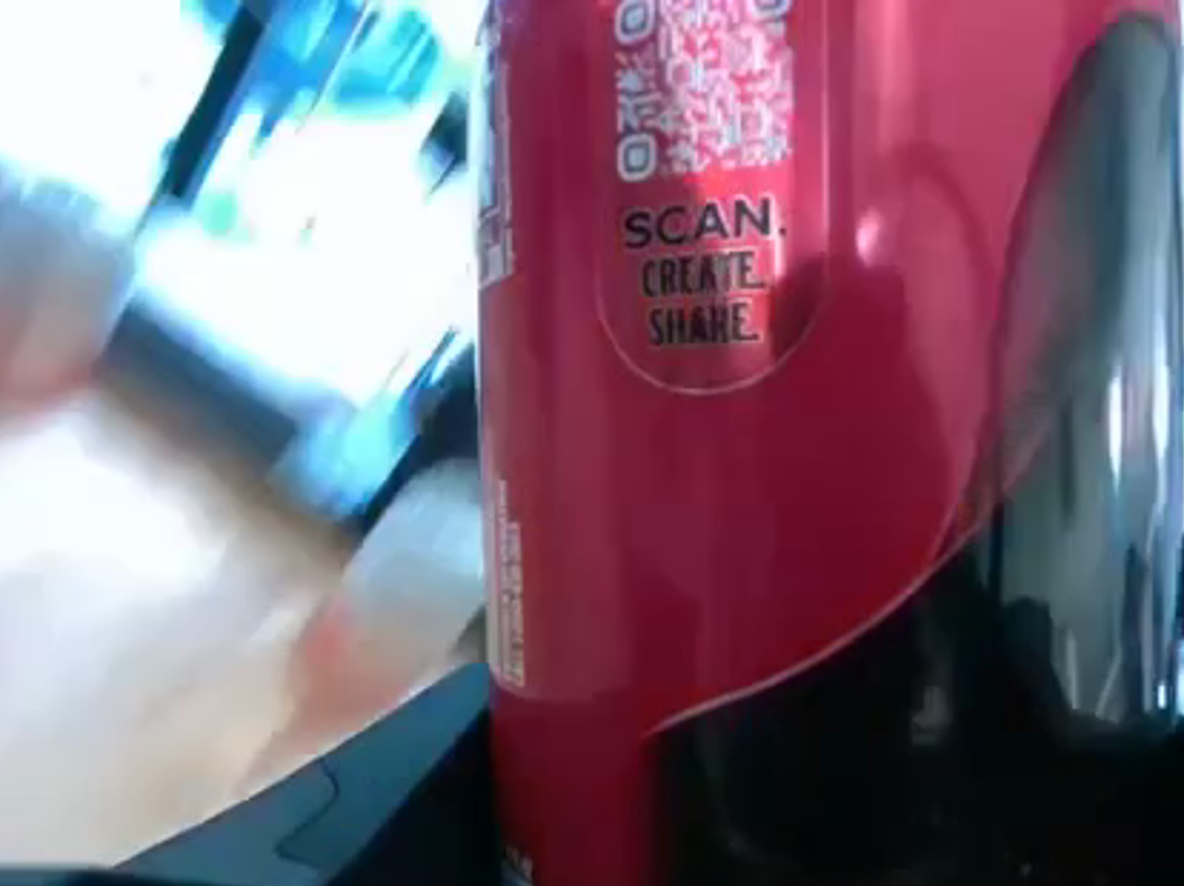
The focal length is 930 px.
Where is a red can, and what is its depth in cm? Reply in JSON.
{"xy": [833, 358], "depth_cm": 6.2}
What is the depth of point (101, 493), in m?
0.466
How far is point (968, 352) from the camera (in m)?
0.063
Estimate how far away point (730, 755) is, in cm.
6.7
